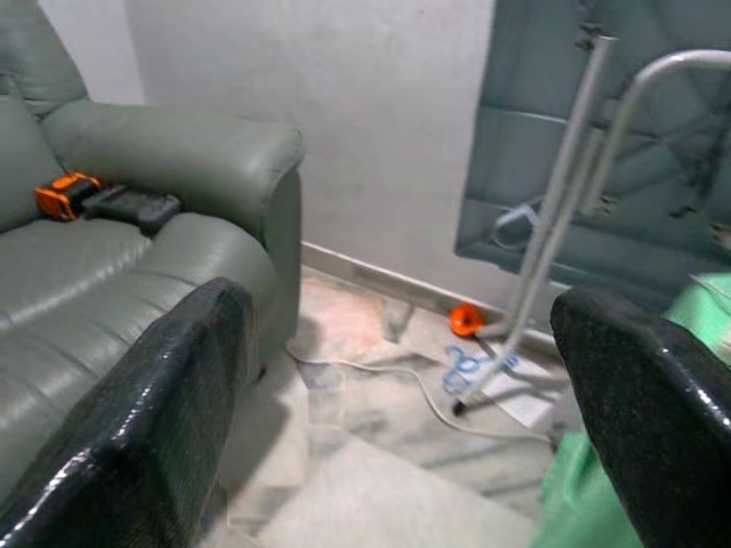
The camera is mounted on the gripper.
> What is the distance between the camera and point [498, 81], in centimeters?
Around 86.4 cm.
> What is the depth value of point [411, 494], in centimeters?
Around 91.7 cm.
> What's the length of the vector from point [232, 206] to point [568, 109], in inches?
Around 25.2 in.
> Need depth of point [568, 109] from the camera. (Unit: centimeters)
Around 84.0 cm.
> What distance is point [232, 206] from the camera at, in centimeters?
Around 86.1 cm.
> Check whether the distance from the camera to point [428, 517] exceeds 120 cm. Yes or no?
No.
